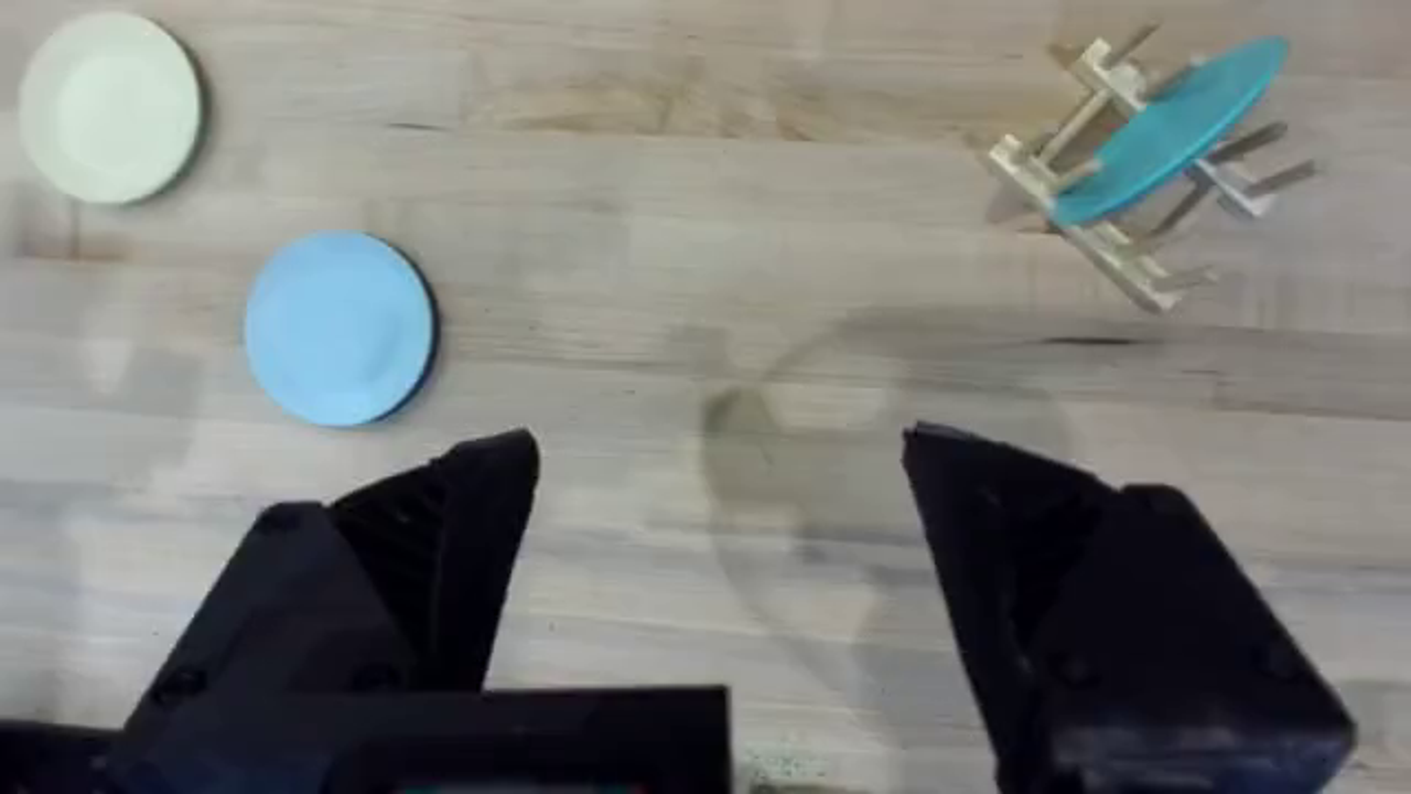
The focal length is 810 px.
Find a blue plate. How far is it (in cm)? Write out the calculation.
Pixel: (338, 327)
Edges: (340, 232), (340, 426)
Apparent size = 426 − 232 = 194 px
Actual size ≈ 11.4 cm
Depth = focal length × actual size ÷ apparent size = 810 × 11.4 ÷ 194 = 47.6 cm
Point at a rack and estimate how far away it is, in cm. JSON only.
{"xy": [1101, 82], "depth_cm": 43.3}
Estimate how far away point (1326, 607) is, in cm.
43.5
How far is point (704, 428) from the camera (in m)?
0.46
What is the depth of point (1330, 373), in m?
0.43
